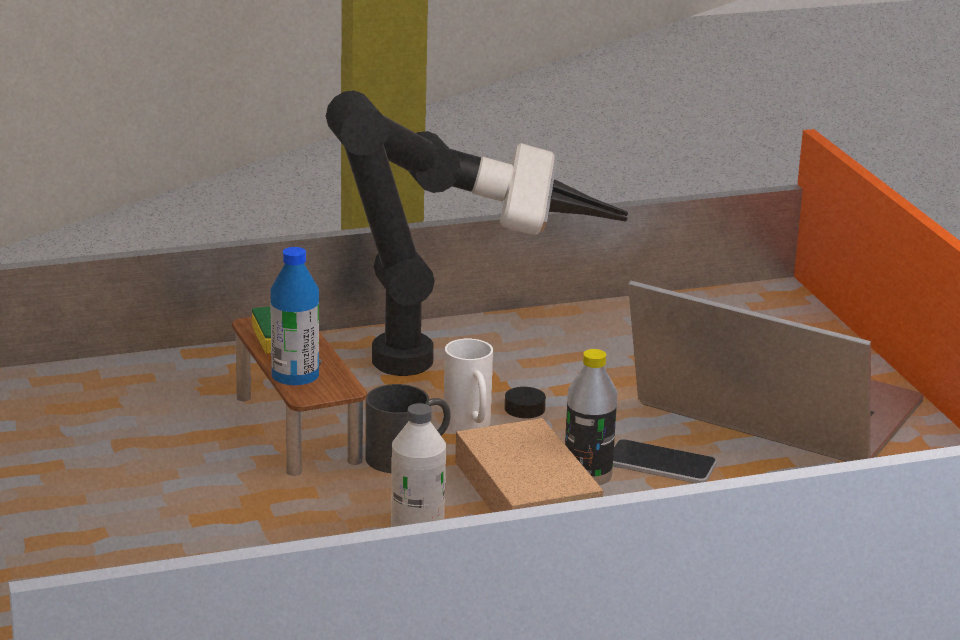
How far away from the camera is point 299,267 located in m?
2.772

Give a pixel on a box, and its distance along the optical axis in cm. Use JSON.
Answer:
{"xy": [522, 466], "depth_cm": 277.4}

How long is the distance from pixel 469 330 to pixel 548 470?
20.64 inches

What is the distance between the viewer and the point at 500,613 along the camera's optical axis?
2241mm

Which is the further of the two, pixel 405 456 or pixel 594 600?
pixel 405 456

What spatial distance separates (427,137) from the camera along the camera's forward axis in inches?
123.19

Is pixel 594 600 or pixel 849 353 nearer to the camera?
pixel 594 600

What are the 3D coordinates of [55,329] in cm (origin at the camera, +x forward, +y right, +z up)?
(309.2, -61.8, -1.4)

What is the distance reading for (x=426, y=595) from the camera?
2201 millimetres

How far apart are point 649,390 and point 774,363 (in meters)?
0.225

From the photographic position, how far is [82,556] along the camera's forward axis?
2.636 meters

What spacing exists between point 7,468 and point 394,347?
59.6 centimetres

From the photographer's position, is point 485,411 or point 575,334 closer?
point 485,411

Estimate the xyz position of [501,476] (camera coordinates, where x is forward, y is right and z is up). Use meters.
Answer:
(2.749, 0.028, -0.202)

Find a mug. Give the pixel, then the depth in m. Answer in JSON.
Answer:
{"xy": [468, 383], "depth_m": 2.922}

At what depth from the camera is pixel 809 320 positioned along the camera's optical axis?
130.54 inches

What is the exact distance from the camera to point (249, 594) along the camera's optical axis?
2.132 m

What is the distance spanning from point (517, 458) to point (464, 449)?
0.081 metres

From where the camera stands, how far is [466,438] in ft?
9.311
